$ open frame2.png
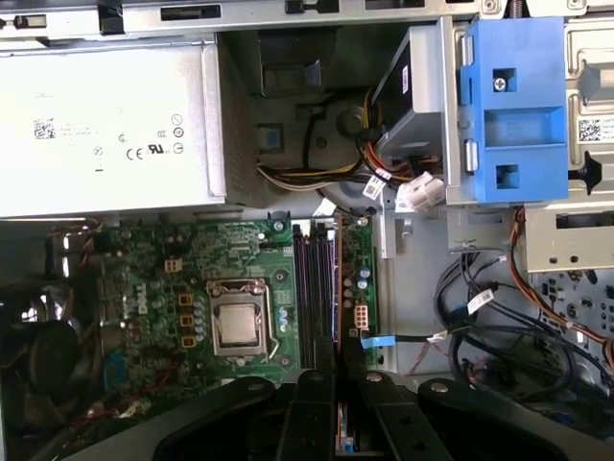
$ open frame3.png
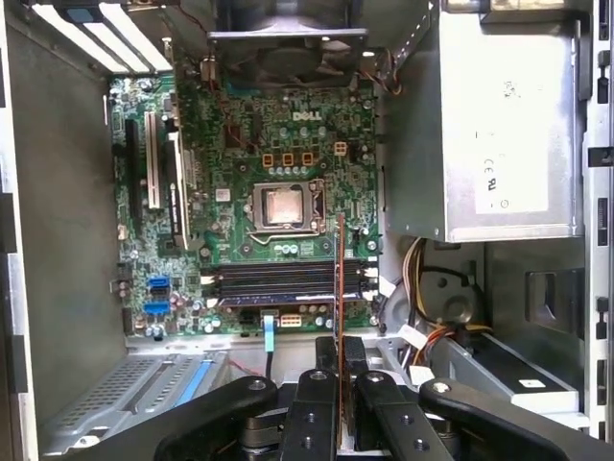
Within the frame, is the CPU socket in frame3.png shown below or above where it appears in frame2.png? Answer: above
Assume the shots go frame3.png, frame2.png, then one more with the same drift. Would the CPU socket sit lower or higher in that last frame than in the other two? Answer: lower
